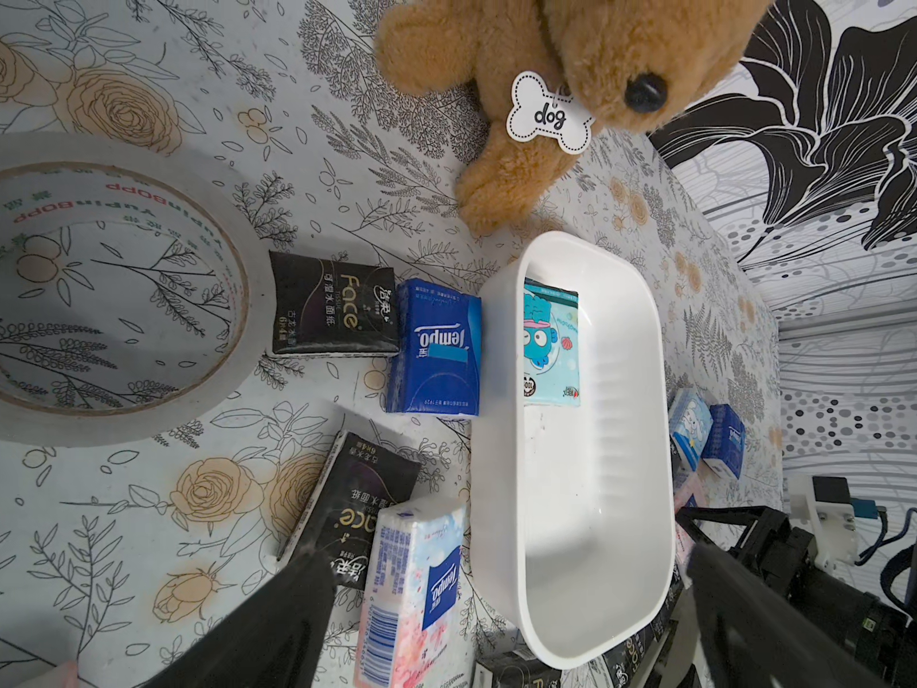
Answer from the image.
Prompt: Suppose someone pokes the tape roll so it slides right in the picture; does it go away from the centre or toward the centre of the frame?
Response: toward the centre

Prompt: If this photo were flipped top-to-bottom, would the black Face packet @ (337, 309) appear to the left or right of the tape roll?
Response: right

